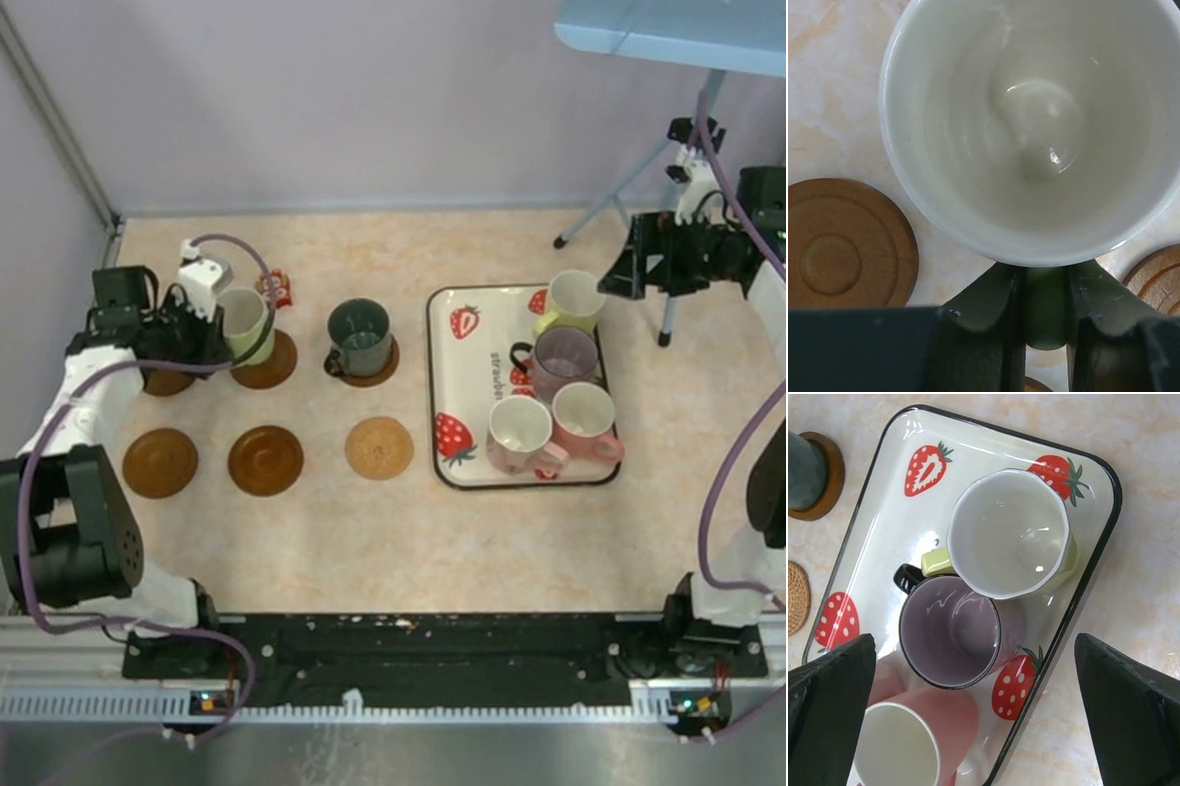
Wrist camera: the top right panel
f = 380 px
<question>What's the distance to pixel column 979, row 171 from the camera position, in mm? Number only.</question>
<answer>127</answer>
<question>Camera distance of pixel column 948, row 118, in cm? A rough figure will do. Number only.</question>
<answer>12</answer>
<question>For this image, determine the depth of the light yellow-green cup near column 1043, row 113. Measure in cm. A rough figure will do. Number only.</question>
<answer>13</answer>
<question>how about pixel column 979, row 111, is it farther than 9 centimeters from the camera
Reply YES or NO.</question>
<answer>YES</answer>
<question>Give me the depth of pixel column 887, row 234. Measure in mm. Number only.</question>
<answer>260</answer>
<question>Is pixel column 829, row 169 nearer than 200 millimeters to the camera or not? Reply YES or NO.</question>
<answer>NO</answer>
